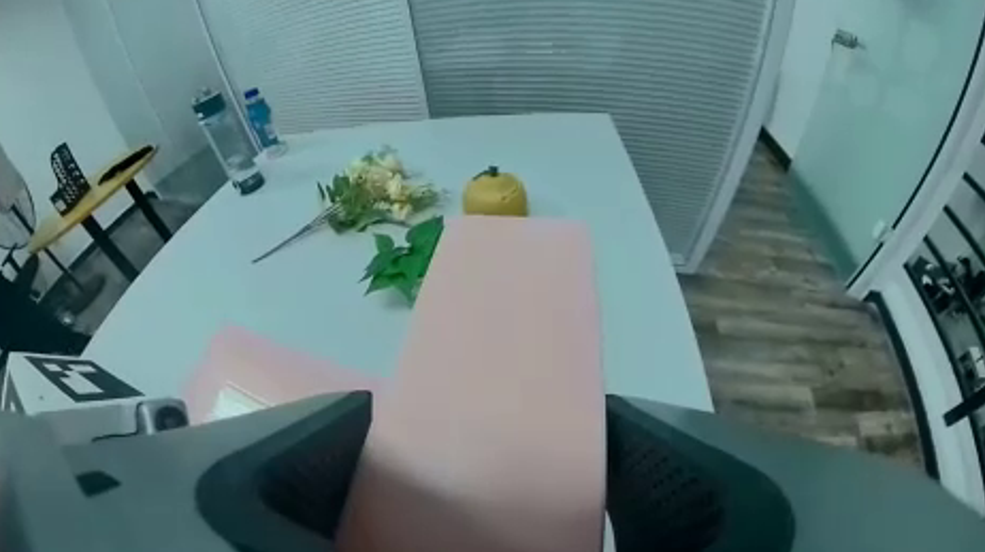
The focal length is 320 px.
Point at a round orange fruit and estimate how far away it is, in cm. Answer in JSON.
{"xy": [495, 192], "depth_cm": 45.1}
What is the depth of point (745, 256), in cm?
128.8
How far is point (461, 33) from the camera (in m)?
0.925
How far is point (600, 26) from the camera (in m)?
0.806
